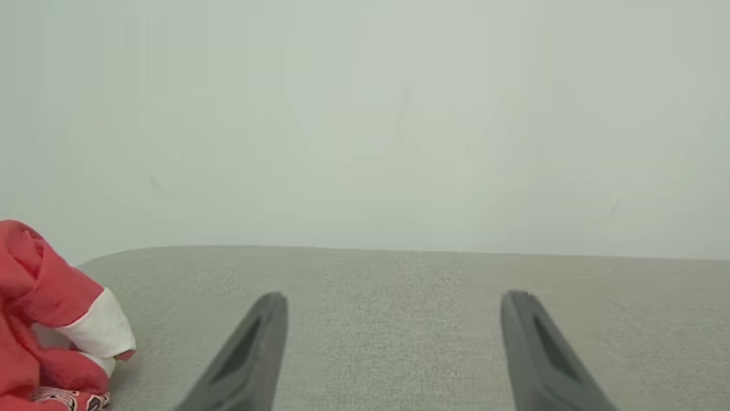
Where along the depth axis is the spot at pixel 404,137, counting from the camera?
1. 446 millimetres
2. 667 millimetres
2
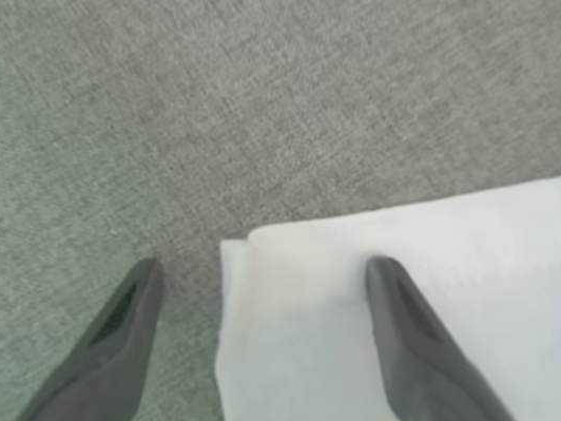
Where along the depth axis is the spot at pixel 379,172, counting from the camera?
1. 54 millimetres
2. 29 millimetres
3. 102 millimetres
3
